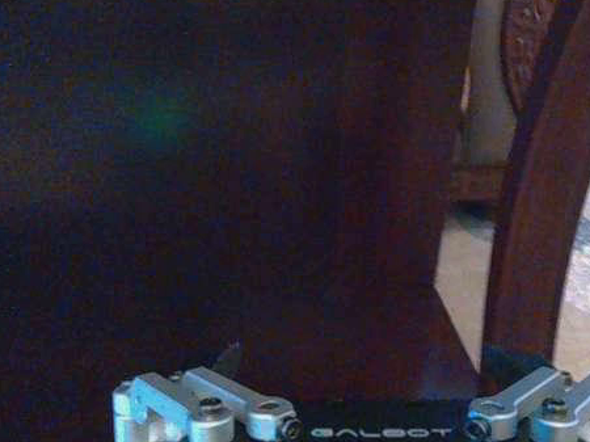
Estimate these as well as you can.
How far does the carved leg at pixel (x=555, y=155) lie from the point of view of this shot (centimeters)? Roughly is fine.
about 42 cm
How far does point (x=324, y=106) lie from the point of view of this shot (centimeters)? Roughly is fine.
about 75 cm
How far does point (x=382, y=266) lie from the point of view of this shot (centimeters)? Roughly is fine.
about 87 cm
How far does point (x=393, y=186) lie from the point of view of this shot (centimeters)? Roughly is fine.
about 81 cm
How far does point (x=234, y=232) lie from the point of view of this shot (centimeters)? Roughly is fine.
about 81 cm
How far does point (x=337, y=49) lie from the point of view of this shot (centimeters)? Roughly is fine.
about 72 cm
